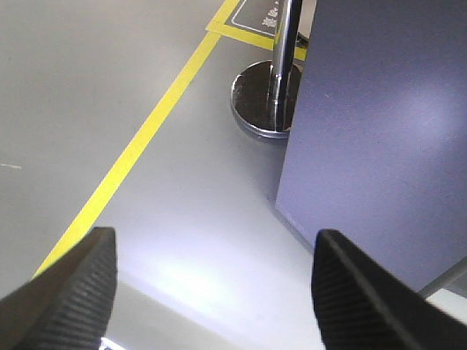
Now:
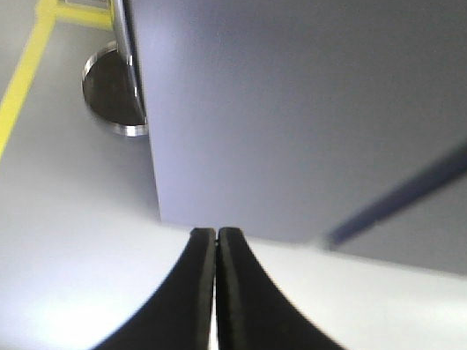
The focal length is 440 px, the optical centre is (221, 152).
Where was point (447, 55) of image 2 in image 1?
out of view
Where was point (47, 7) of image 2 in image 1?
[215, 25]
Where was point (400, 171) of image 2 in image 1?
out of view
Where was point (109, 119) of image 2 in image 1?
[248, 120]
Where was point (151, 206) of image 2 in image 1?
[270, 198]
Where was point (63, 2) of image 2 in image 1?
[229, 25]
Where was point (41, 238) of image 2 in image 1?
[174, 202]
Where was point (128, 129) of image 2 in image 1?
[263, 130]
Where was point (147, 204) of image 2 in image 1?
[267, 195]
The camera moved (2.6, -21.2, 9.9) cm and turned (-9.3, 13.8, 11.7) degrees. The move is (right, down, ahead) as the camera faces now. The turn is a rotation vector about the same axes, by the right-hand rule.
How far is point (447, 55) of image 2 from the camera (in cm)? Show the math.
Same point in image 1: out of view, so can't triangulate
Depth by eye: about 37.9 cm
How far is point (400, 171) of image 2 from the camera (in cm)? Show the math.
Same point in image 1: out of view, so can't triangulate
Depth by eye: about 61.2 cm
